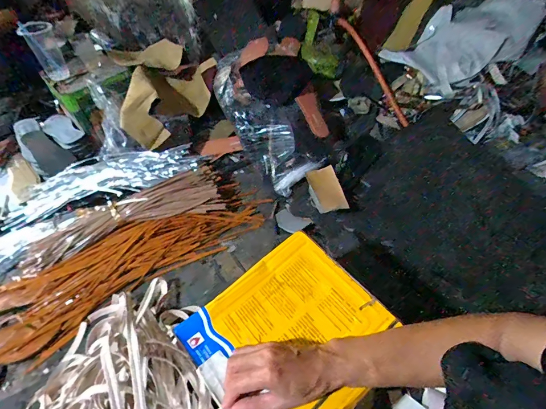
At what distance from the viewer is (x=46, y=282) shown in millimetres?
774

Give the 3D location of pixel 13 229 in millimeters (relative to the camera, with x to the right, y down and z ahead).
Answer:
(-726, 71, 904)

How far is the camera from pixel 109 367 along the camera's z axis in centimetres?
50.1

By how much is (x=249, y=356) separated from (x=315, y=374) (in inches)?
3.20

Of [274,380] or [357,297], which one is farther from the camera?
[357,297]

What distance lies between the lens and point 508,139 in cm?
95.4

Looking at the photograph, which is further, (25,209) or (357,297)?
(25,209)

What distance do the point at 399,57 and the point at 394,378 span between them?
105.7 cm

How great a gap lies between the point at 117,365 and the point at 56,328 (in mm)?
298

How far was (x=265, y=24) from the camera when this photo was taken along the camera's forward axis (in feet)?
3.650

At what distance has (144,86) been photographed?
37.20 inches

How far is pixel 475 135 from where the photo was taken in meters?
0.975

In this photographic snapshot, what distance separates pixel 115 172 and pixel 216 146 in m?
0.345

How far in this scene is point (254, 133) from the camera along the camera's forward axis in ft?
3.289

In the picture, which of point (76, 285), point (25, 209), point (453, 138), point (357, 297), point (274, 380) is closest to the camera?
point (274, 380)

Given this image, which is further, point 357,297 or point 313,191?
point 313,191

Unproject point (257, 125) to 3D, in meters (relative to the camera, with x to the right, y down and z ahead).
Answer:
(-0.048, -0.245, 0.994)

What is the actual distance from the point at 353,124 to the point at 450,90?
32.5 centimetres

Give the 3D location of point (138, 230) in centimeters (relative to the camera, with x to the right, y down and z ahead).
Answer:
(-35.3, 7.0, 84.9)

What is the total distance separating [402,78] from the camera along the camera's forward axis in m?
1.124

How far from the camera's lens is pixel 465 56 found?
1118 mm

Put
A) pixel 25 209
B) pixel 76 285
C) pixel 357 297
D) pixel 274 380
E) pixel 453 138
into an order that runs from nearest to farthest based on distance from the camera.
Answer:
pixel 274 380 < pixel 357 297 < pixel 76 285 < pixel 25 209 < pixel 453 138

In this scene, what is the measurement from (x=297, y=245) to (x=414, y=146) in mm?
752
